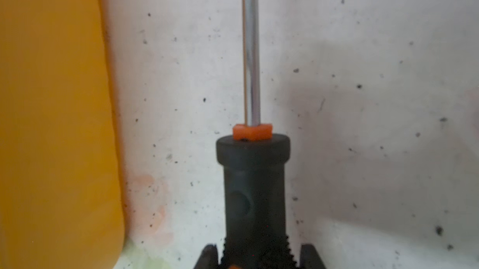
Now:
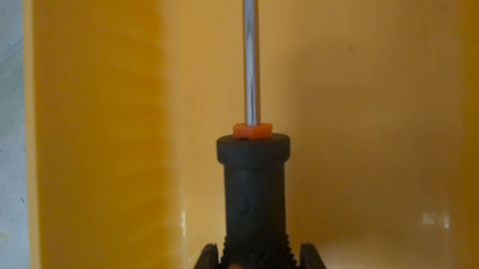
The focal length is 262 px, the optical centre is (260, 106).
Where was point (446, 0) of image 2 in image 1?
out of view
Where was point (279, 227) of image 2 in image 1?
on the gripper
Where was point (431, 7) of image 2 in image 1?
out of view
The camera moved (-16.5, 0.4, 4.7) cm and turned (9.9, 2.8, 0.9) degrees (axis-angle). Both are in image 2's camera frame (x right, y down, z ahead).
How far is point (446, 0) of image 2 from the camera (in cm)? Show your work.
In image 1: out of view, so can't triangulate
Estimated depth ≈ 10.1 cm
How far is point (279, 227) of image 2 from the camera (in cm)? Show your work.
In image 1: it moves with the camera, so can't triangulate
Estimated depth ≈ 8.2 cm
